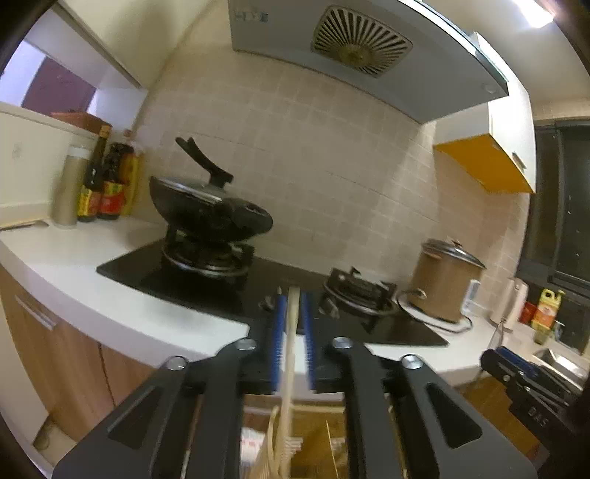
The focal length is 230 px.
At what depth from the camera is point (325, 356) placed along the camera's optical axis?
0.077 m

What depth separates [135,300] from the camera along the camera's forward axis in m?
0.253

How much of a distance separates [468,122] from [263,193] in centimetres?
89.7

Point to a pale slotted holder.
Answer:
(273, 442)

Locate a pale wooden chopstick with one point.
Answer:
(290,354)

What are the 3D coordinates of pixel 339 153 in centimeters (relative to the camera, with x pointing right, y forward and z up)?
(17.0, 79.7, 34.5)

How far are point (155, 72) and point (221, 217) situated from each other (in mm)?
792

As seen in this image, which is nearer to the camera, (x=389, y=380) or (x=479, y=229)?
(x=389, y=380)

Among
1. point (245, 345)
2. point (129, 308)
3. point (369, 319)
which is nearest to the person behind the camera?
point (245, 345)

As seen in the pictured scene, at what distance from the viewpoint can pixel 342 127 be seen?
77.9 centimetres

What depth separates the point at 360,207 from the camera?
2.778ft

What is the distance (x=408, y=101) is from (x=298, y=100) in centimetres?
45.8

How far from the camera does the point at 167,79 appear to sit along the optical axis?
627 mm

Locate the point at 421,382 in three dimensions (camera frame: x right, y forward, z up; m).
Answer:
(0.042, 0.055, -0.045)

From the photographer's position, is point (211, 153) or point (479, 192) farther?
point (479, 192)

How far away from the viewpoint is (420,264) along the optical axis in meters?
0.710

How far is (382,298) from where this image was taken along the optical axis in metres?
0.545

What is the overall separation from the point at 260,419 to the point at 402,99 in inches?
43.05

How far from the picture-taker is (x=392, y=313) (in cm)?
53.5
